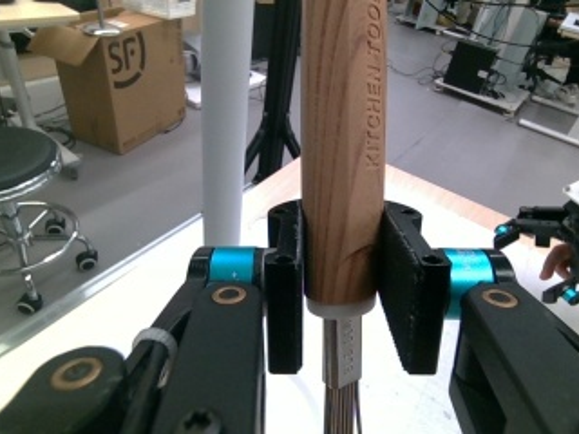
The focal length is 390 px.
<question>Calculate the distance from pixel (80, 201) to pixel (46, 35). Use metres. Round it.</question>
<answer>Around 0.7m.</answer>
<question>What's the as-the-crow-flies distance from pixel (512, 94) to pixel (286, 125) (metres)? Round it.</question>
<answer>Close to 2.9m.</answer>
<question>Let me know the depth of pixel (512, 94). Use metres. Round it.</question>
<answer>3.5m or so.</answer>
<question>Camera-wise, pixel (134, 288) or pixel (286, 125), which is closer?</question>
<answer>Going with pixel (134, 288).</answer>
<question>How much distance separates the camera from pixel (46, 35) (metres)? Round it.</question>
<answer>Roughly 1.6m from the viewpoint.</answer>
